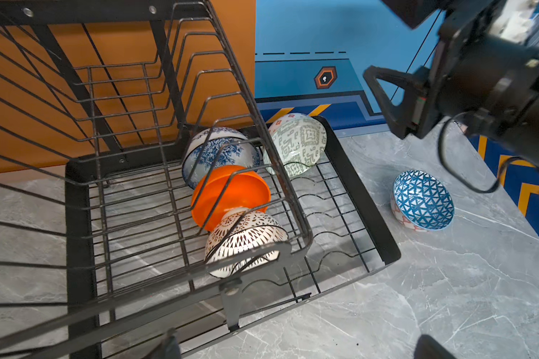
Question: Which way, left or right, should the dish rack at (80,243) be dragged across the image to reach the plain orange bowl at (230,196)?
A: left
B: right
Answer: B

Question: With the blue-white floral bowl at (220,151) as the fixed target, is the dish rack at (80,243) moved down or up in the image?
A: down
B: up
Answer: B

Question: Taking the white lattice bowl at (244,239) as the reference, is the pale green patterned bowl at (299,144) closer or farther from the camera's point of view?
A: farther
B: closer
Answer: A

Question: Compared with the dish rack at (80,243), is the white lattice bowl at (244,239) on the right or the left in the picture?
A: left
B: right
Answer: B

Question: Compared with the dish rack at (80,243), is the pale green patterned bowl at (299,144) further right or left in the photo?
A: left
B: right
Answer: B

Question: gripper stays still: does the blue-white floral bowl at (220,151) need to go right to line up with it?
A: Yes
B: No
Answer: A

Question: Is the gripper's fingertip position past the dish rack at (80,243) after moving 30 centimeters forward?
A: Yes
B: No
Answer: A

